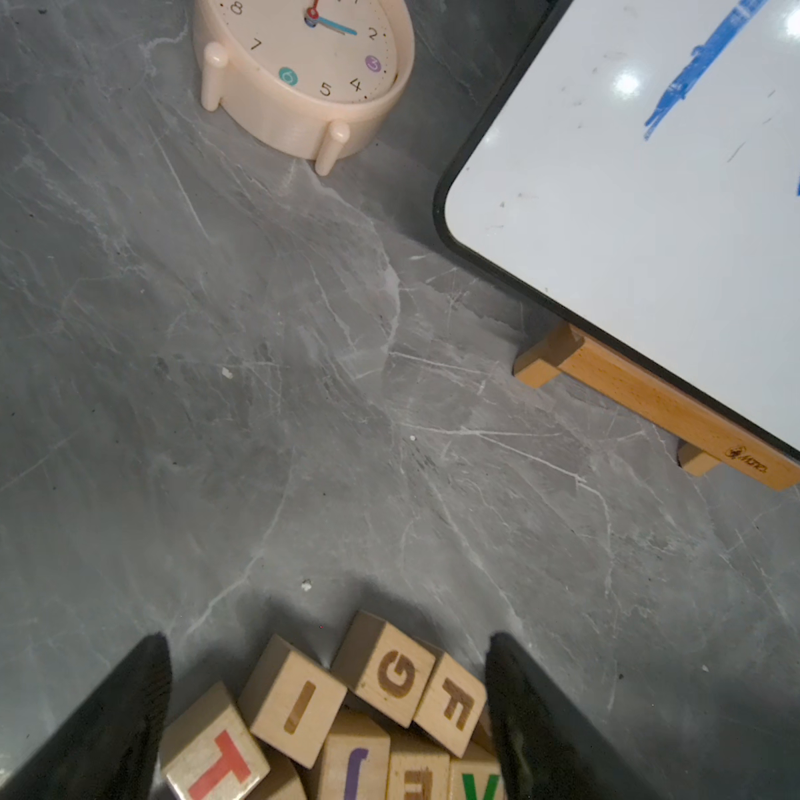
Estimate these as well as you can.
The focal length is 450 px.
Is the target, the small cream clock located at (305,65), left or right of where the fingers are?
Left.
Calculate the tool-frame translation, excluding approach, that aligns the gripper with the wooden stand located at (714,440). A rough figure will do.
Right: 23 centimetres / down: 5 centimetres.
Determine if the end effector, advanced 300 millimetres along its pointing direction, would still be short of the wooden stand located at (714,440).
No.
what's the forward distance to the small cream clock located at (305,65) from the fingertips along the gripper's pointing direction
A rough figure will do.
23 centimetres.
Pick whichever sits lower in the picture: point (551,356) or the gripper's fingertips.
The gripper's fingertips.
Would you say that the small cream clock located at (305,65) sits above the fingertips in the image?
Yes.
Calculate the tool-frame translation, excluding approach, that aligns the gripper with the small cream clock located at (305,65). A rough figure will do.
Left: 2 centimetres / up: 13 centimetres.
